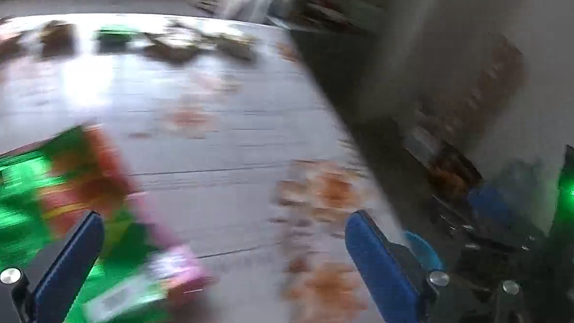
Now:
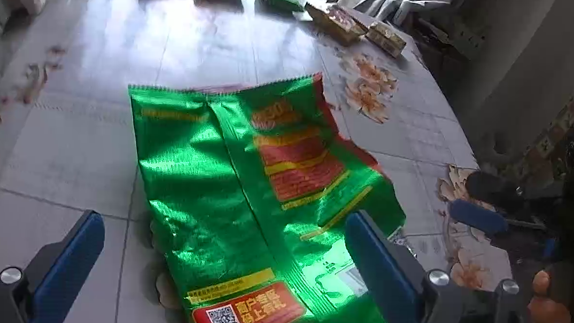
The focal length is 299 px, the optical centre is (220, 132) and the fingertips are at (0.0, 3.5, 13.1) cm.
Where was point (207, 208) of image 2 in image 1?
[4, 252]
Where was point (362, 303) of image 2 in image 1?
out of view
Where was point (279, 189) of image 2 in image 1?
[56, 230]
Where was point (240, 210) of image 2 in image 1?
[26, 251]
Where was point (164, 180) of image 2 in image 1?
out of view
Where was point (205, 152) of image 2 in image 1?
[5, 207]
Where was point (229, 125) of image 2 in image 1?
[18, 182]
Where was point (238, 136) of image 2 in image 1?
[24, 191]
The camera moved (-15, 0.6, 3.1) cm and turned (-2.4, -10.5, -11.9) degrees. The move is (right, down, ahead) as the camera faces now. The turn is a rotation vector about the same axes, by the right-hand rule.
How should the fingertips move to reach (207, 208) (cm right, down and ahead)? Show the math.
Same point in image 1: (4, 252)
Lens distortion: too large to triangulate
Estimated depth: about 18.8 cm
Right of the camera = (x - centre x) * depth / focal length = (207 - 220) * 18.8 / 299 = -0.8 cm
Down from the camera = (y - centre y) * depth / focal length = (208 - 132) * 18.8 / 299 = 4.8 cm
Offset = (right, down, depth) - fingertips = (-0.8, 4.8, 18.8) - (0.0, 3.5, 13.1) = (-0.8, 1.3, 5.7) cm
If I closed now, would that point be between the fingertips? no
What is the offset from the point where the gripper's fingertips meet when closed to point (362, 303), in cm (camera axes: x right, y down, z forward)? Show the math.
Same point in image 1: out of view, so can't triangulate
Estimated depth: about 13.6 cm
Right of the camera: about 8.1 cm
Down from the camera: about 9.7 cm
Offset = (right, down, depth) - fingertips = (8.1, 9.7, 13.6) - (0.0, 3.5, 13.1) = (8.1, 6.2, 0.5) cm
If I closed now, would that point be between the fingertips? no
